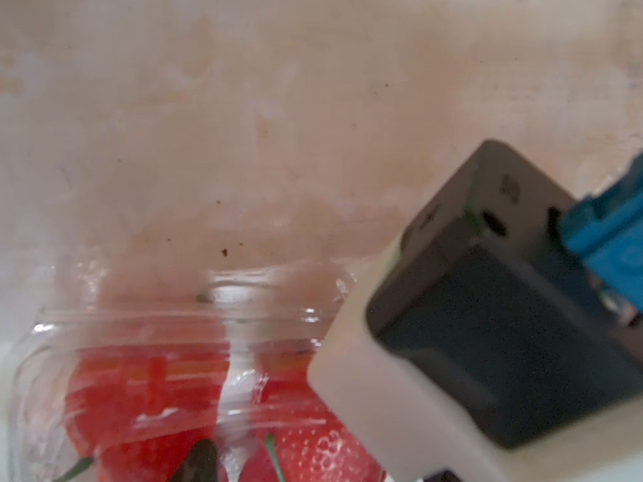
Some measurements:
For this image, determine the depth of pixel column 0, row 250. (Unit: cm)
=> about 10.2 cm
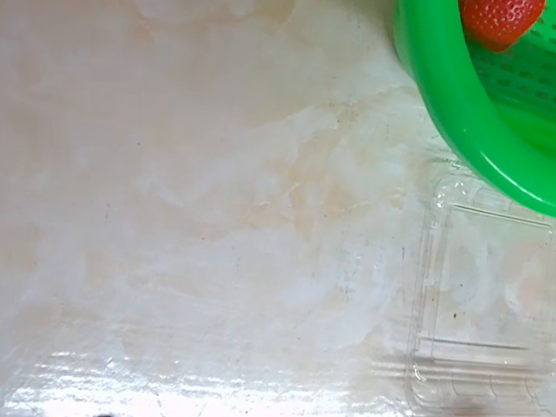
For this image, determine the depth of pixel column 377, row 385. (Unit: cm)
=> about 25.6 cm
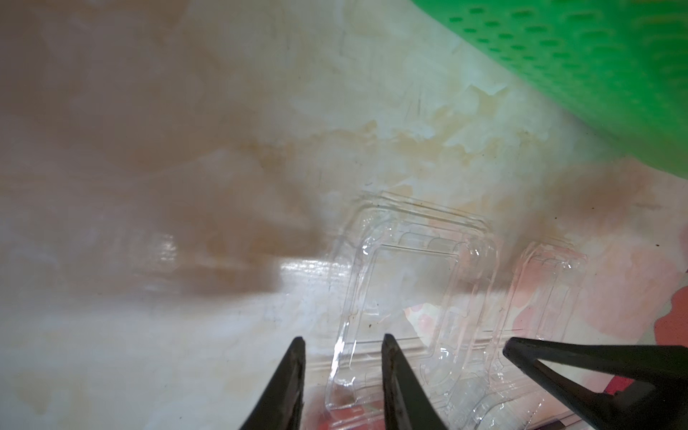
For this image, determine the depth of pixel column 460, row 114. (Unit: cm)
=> about 12.0 cm
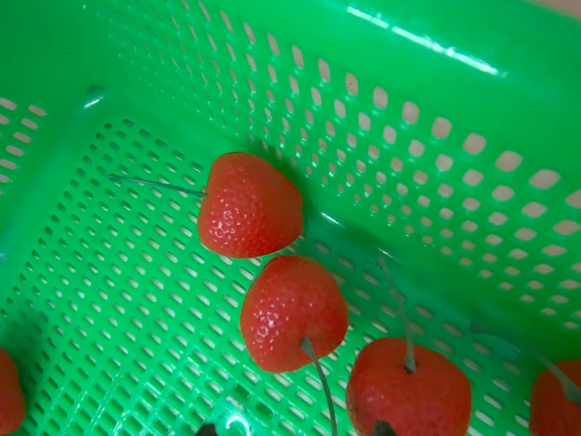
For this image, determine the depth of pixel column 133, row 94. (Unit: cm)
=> about 18.6 cm
